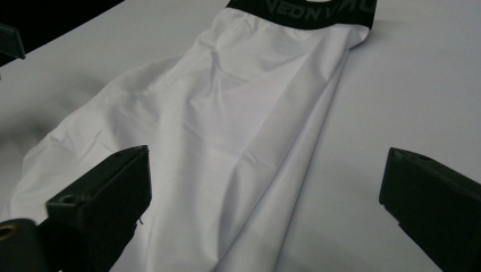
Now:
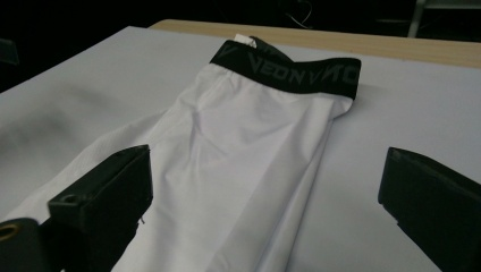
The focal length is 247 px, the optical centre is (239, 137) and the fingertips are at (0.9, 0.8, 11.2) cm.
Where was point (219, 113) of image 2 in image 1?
[237, 51]
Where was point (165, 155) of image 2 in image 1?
[188, 86]
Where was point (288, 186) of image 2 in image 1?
[308, 101]
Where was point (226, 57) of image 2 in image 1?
[242, 1]
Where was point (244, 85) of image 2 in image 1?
[261, 25]
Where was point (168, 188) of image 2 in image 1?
[193, 111]
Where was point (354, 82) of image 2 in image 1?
[371, 10]
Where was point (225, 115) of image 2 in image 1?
[243, 51]
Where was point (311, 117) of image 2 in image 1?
[328, 44]
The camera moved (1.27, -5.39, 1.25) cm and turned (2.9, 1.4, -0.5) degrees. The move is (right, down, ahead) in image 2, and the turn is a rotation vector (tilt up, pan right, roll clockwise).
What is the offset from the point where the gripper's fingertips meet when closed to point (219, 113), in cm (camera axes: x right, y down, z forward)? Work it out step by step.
Same point in image 1: (237, 51)
Lens distortion: small
Corrected for the turn = (237, 51) rotated by (-2.9, -1.4, 0.5) degrees = (232, 65)
Parallax in y = 65 - 113 = -48 px
Pixels from centre = 65 - 137 = -72 px
Depth = (focal length * move down - pixels from centre * move ahead) / parallax = (247 * (-5.39) - (-72) * 1.25) / (-48) = (-1331.33 - (-90)) / (-48) = -1241.33 / (-48) = 25.9 cm
Right of the camera = (x - centre x) * depth / focal length = (219 - 239) * 25.9 / 247 = -2.1 cm
Down from the camera = (y - centre y) * depth / focal length = (113 - 137) * 25.9 / 247 = -2.5 cm
Offset = (right, down, depth) - fingertips = (-2.1, -2.5, 25.9) - (0.9, 0.8, 11.2) = (-3.0, -3.3, 14.7) cm
Between the fingers? no
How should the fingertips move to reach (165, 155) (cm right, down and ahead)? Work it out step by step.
Same point in image 1: (188, 86)
Lens distortion: small
Corrected for the turn = (188, 86) rotated by (-2.9, -1.4, 0.5) degrees = (183, 98)
Parallax in y = 98 - 155 = -57 px
Pixels from centre = 98 - 137 = -39 px
Depth = (focal length * move down - pixels from centre * move ahead) / parallax = (247 * (-5.39) - (-39) * 1.25) / (-57) = (-1331.33 - (-48.75)) / (-57) = -1282.58 / (-57) = 22.5 cm
Right of the camera = (x - centre x) * depth / focal length = (165 - 239) * 22.5 / 247 = -6.7 cm
Down from the camera = (y - centre y) * depth / focal length = (155 - 137) * 22.5 / 247 = 1.6 cm
Offset = (right, down, depth) - fingertips = (-6.7, 1.6, 22.5) - (0.9, 0.8, 11.2) = (-7.6, 0.8, 11.3) cm
Between the fingers? no
